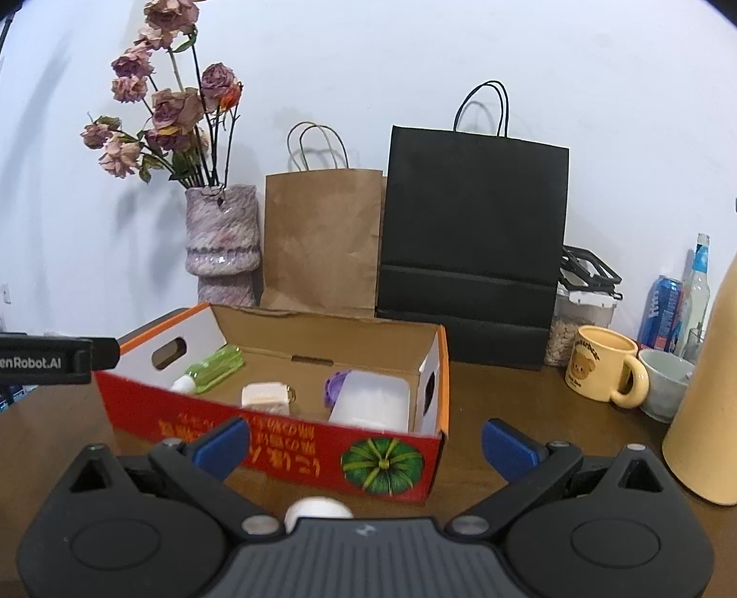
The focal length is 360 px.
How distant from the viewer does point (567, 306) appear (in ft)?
1.516

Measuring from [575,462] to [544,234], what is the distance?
1.414 feet

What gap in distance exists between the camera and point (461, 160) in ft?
1.464

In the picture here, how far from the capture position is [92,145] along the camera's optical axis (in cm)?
48.6

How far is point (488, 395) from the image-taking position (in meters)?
0.405

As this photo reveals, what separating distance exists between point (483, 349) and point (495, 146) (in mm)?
287

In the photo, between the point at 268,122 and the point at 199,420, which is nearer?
the point at 199,420

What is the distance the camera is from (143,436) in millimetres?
277

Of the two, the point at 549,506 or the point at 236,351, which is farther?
the point at 236,351

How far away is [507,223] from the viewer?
1.471 feet

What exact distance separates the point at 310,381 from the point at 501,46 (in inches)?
24.43

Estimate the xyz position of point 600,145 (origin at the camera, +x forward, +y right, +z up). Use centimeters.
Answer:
(48.1, 39.7, 27.8)

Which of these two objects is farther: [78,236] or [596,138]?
[78,236]

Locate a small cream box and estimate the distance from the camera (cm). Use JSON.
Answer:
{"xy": [266, 398], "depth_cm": 30.1}

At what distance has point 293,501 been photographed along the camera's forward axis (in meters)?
0.233

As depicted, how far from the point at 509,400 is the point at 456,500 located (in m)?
0.187

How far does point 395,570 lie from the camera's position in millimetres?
41

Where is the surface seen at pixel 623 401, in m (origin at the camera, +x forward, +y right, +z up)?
(0.355, 0.326, -0.122)
